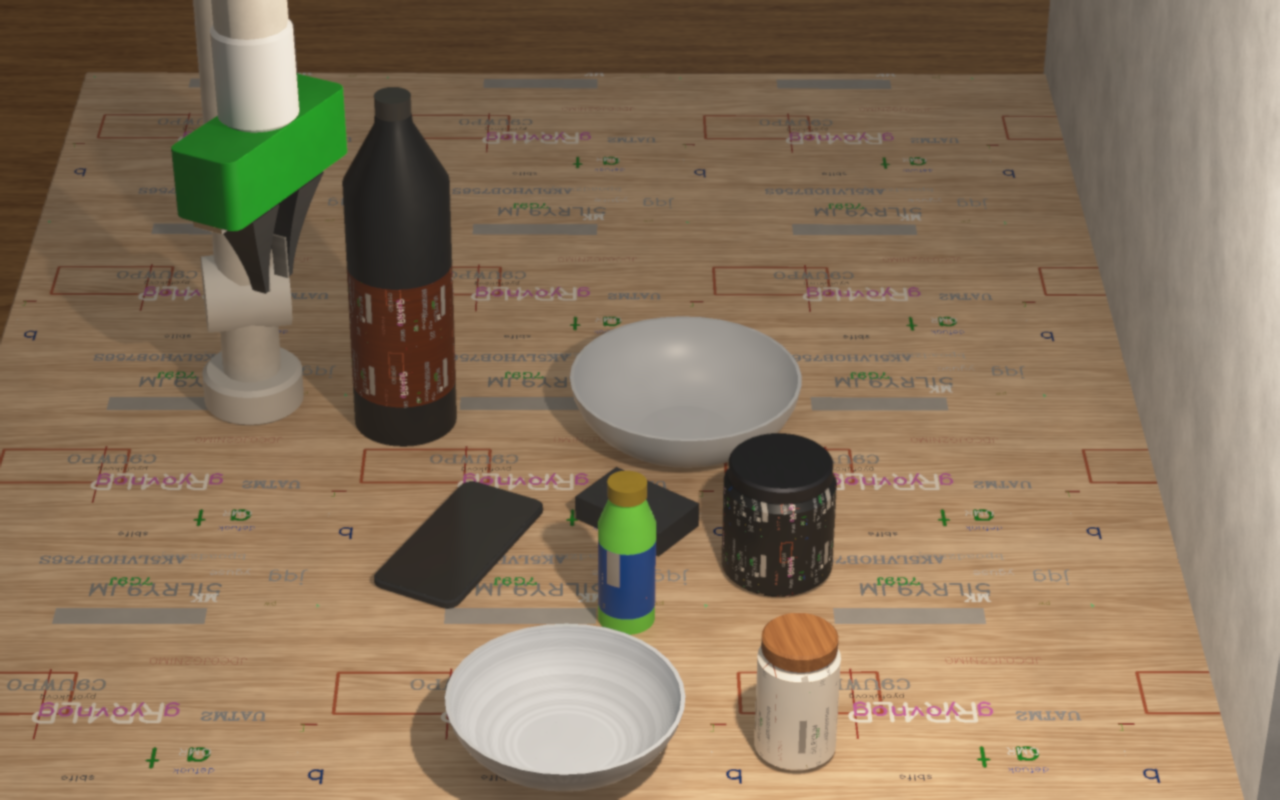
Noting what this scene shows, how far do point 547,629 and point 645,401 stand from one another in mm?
387

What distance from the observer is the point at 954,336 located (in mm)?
2695

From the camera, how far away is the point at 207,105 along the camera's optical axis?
2415 millimetres

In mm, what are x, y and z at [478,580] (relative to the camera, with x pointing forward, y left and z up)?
(2372, 128, -143)

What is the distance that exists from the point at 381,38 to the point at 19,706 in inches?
118.42

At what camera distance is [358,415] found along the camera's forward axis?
2549mm

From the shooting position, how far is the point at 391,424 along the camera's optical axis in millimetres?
2528

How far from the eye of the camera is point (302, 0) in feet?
17.230

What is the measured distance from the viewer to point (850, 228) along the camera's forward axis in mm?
2858

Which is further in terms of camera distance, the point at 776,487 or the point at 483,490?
the point at 483,490

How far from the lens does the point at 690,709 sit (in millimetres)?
2245

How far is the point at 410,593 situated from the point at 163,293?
53.2 cm

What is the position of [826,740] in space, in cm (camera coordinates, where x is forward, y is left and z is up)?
(217.5, -13.6, -24.7)

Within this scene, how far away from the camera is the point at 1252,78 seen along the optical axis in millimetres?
2137

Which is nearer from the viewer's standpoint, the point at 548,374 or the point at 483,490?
the point at 483,490

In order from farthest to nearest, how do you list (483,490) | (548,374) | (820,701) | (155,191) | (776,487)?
(155,191) > (548,374) > (483,490) > (776,487) > (820,701)

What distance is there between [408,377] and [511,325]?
223 mm
